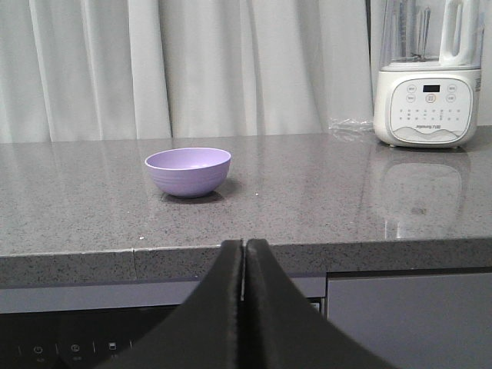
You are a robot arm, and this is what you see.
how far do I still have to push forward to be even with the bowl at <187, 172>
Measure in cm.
Approximately 39.3 cm
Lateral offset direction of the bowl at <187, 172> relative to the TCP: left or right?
Left
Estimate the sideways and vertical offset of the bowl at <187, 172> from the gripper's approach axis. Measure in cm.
7.6 cm to the left, 11.9 cm down
